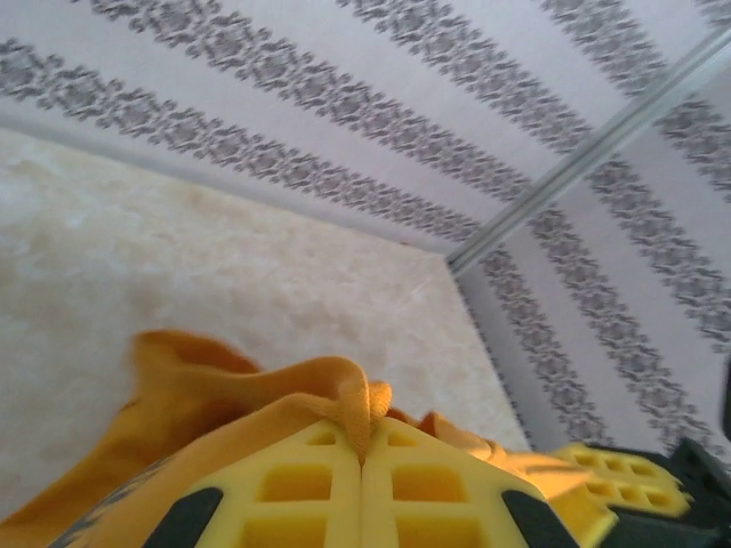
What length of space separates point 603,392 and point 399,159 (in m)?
0.52

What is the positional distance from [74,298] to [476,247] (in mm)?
764

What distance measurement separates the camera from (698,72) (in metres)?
0.71

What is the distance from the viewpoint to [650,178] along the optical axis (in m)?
0.74

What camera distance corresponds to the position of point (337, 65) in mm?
566

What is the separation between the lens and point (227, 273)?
579mm

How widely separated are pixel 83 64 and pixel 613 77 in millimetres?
744

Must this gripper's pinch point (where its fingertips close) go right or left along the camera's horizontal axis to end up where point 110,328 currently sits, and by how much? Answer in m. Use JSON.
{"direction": "left", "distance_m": 0.247}

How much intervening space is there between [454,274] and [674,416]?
1.583 ft

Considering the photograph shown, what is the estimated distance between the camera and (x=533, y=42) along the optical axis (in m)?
0.62

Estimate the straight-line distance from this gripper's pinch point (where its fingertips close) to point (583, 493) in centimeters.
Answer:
15.1

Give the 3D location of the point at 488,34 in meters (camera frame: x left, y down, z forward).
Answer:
(-0.172, -0.320, 0.586)

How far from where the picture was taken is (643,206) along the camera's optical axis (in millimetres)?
745

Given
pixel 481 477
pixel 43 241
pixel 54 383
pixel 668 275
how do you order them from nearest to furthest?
pixel 481 477 → pixel 54 383 → pixel 43 241 → pixel 668 275

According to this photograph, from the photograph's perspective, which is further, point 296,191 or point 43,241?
point 296,191

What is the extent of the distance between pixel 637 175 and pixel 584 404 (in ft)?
1.32

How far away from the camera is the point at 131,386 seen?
16.76 inches

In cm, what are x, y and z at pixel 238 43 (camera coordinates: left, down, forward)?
(13.7, -26.7, 50.9)

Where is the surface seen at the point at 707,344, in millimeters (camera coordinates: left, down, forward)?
(-513, 98, 652)

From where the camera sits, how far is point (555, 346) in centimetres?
82.7

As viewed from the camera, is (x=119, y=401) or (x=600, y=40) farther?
(x=600, y=40)

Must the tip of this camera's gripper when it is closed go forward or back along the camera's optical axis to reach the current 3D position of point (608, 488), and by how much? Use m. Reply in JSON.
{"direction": "forward", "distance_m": 0.106}

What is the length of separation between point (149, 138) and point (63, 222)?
159 millimetres

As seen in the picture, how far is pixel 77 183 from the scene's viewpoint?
1.696ft

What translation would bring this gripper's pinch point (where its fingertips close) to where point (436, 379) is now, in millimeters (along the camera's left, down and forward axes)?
(-125, 128, 622)

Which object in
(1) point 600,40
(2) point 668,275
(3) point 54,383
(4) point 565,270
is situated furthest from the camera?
(4) point 565,270
